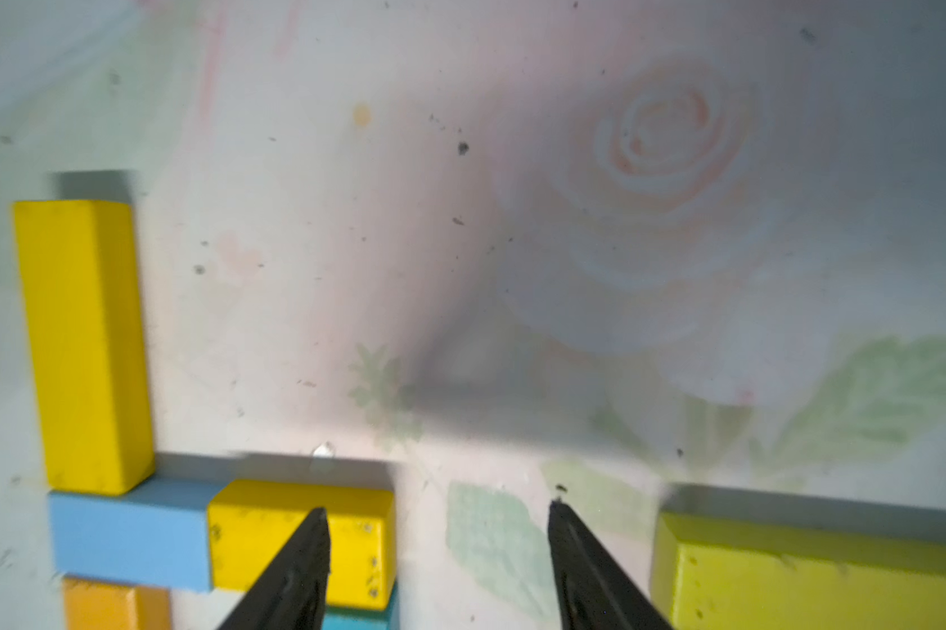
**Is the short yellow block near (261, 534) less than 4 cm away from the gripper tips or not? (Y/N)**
N

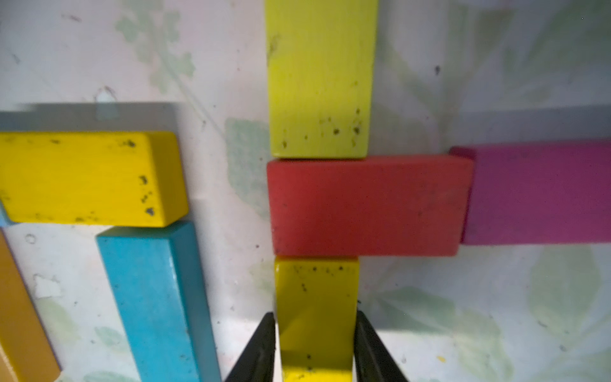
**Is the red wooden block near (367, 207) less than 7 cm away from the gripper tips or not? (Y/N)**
Y

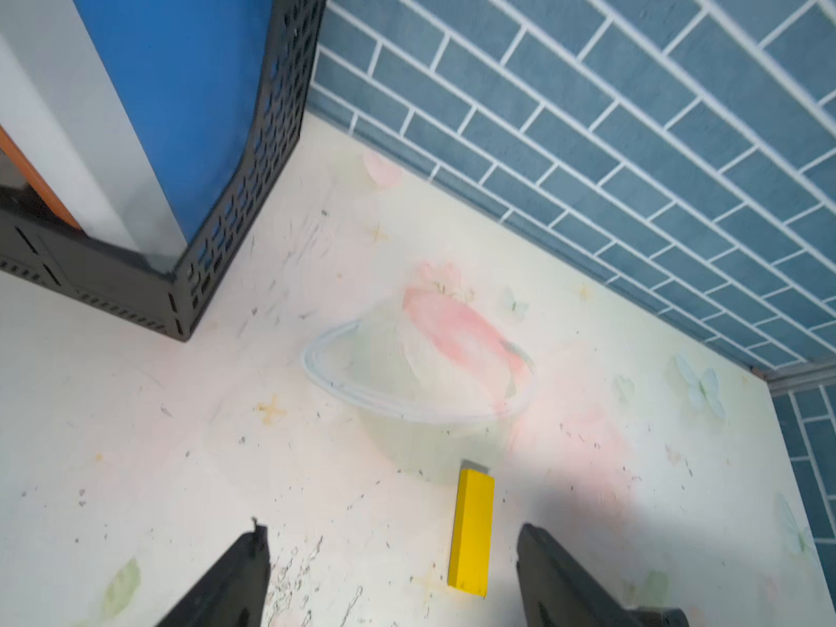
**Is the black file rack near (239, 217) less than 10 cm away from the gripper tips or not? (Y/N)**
N

